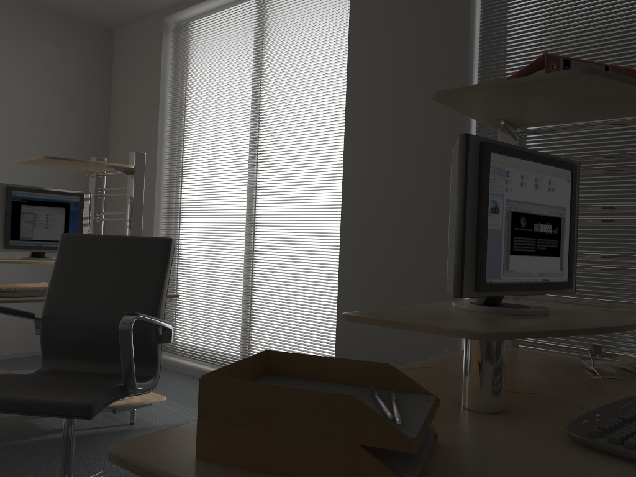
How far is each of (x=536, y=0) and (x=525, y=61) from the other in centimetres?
30

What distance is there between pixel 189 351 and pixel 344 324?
165 centimetres

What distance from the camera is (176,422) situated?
10.3 ft

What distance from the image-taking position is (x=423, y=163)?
9.95 feet

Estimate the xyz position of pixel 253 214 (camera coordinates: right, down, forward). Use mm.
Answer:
(-470, -173, 3985)

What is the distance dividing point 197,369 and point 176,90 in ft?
7.63

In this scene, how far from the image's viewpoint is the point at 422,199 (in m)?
3.03

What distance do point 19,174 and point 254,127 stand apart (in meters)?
2.12

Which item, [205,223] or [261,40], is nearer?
[261,40]

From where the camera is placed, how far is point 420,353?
3.00 m

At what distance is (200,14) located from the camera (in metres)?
4.60

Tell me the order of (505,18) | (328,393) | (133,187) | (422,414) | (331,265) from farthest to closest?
(331,265)
(133,187)
(505,18)
(422,414)
(328,393)

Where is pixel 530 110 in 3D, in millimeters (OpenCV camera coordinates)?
(617, -373, 1601)

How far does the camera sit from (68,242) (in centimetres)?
230

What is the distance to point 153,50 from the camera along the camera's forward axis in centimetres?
478

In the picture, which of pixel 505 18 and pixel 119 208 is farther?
pixel 119 208

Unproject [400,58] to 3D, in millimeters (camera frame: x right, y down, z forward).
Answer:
(475, -1029, 3152)

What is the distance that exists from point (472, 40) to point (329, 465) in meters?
2.71

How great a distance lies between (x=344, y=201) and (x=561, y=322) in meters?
2.21

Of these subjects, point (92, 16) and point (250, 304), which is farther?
point (92, 16)

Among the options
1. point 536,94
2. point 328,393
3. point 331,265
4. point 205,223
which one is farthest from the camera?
point 205,223

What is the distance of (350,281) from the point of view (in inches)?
131

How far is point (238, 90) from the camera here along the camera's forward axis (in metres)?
4.17
